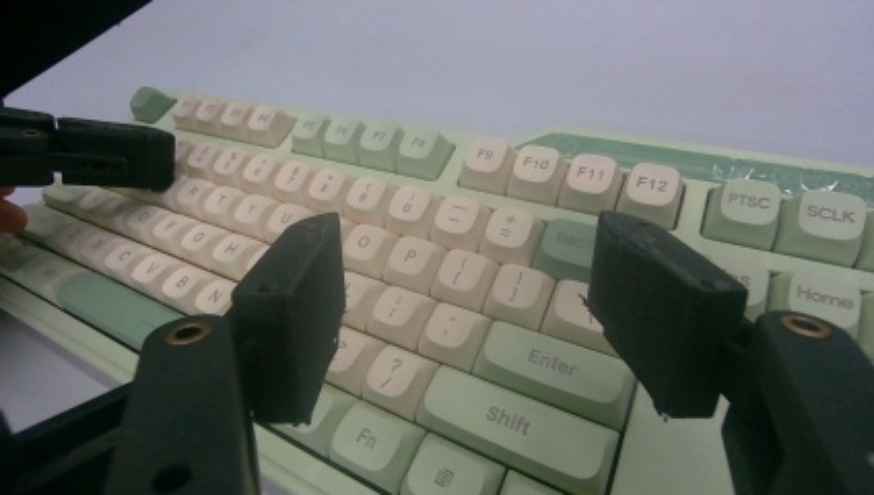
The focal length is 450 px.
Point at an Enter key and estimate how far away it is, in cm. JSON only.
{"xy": [578, 378], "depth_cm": 11.6}
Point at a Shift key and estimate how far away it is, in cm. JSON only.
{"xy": [559, 448], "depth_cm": 10.7}
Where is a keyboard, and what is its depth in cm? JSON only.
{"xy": [483, 399], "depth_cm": 11.8}
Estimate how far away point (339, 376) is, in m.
0.13
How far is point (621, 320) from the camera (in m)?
0.09
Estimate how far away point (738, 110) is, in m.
0.20
